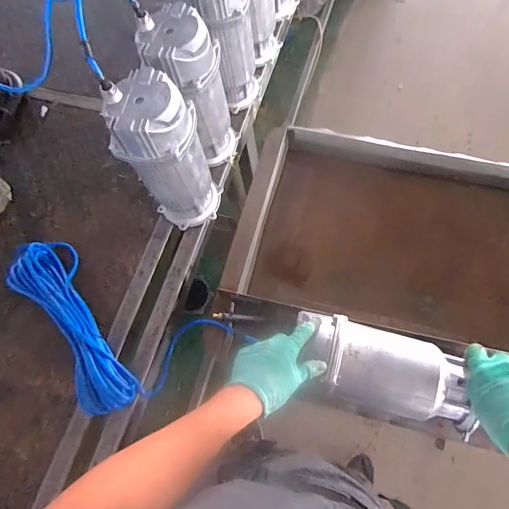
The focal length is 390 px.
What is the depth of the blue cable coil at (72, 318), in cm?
72.9
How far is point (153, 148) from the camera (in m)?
0.651
